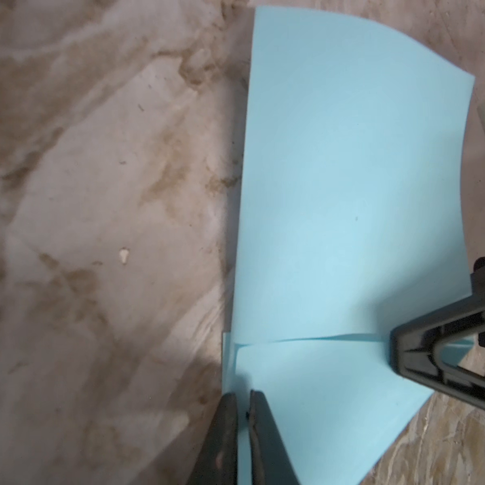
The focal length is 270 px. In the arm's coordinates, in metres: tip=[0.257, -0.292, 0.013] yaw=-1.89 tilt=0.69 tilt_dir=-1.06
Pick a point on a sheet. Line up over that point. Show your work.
Sheet: at (343, 189)
Spot straight below the gripper: (233, 406)
Gap right in the image ≈ 0.036 m
Gap up in the image ≈ 0.074 m
Image right, in the arm's axes = (cos(yaw), sin(yaw)) = (cos(-1.89), sin(-1.89)) = (-0.314, -0.949)
Image up, in the arm's axes = (-sin(yaw), cos(yaw)) = (0.949, -0.314)
Move = gap right × image right + gap up × image up = 0.036 × (-0.314, -0.949) + 0.074 × (0.949, -0.314) = (0.059, -0.057) m
Goal = tip + move = (0.257, -0.292) + (0.059, -0.057) = (0.316, -0.349) m
Length of the move = √(0.059² + (-0.057)²) = 0.082 m
Already lined up (within 0.02 m)? 0.082 ≥ 0.02, so no
